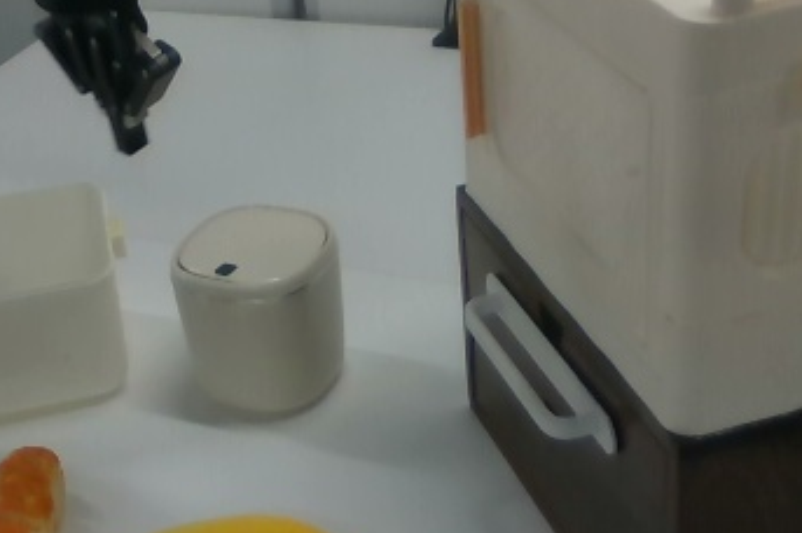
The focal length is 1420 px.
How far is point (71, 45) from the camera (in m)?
0.96
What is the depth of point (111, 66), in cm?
95.2
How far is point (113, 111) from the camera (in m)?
0.98
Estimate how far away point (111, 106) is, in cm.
98.3
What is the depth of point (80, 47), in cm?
95.8
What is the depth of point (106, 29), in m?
0.93
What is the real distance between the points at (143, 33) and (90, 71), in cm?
5.9
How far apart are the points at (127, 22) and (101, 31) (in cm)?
2.4
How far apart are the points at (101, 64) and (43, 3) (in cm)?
5.9
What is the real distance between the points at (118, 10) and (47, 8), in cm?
4.5
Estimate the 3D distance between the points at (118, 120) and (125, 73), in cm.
3.8
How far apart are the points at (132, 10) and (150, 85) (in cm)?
4.9
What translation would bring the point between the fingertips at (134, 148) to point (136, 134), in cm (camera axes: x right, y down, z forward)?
0.4, -0.7, -2.2
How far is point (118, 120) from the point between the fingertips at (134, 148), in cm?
3.5
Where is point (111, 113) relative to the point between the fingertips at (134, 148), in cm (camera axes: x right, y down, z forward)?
-1.4, -2.1, -2.7
